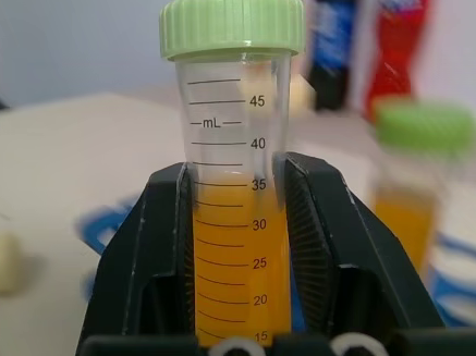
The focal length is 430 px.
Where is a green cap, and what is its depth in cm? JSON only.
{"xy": [246, 20], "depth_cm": 8.5}
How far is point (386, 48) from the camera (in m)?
0.532
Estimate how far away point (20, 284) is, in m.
0.248
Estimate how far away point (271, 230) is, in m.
0.104
